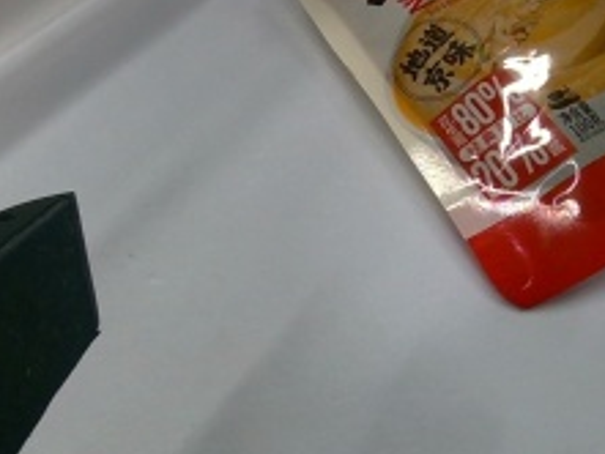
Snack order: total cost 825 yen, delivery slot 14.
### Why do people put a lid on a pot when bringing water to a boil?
To trap heat and boil faster

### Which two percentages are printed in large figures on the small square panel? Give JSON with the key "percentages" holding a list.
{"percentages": ["80%", "20%"]}

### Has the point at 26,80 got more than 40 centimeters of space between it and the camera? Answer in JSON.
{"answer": false}

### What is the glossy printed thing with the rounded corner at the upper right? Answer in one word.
Packet

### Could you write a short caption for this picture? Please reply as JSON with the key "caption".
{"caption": "A shiny printed food packet and a dark angular object on a pale surface"}

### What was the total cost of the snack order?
The total cost of the snack order was 825 yen.

